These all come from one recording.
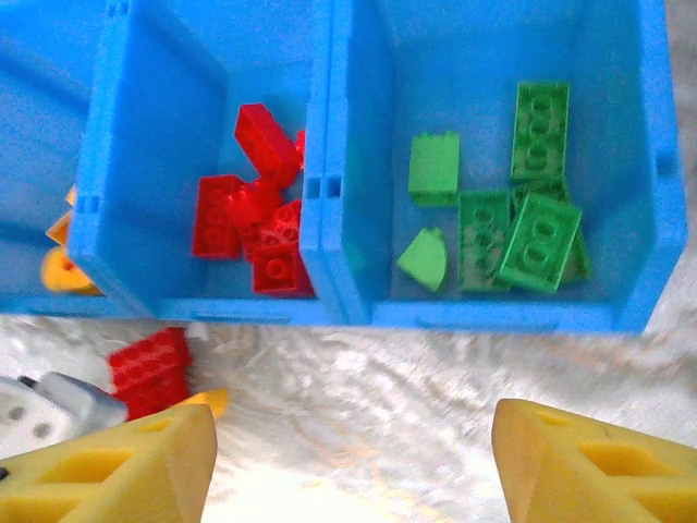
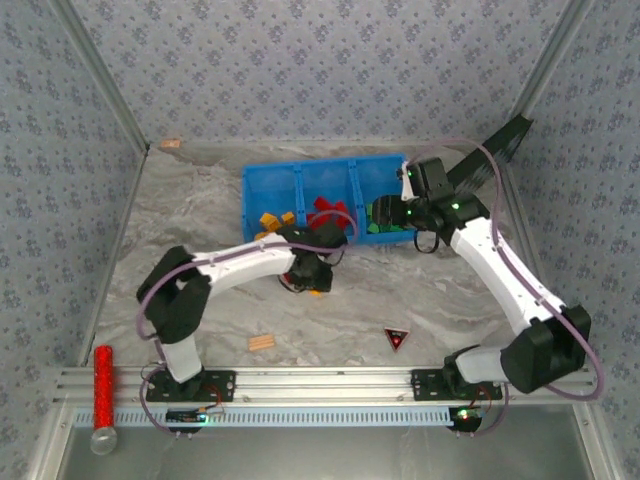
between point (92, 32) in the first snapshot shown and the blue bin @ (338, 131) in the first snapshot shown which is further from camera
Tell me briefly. That would be point (92, 32) in the first snapshot shown.
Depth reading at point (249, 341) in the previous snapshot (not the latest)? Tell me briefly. I'd estimate 33.3 centimetres.
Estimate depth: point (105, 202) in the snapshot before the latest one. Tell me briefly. 25.6 centimetres.
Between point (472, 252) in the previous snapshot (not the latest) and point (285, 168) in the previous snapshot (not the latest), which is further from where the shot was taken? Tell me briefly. Point (285, 168) in the previous snapshot (not the latest), I'd say.
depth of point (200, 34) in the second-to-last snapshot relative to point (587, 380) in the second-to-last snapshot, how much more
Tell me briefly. Point (200, 34) in the second-to-last snapshot is 7.0 centimetres farther back.
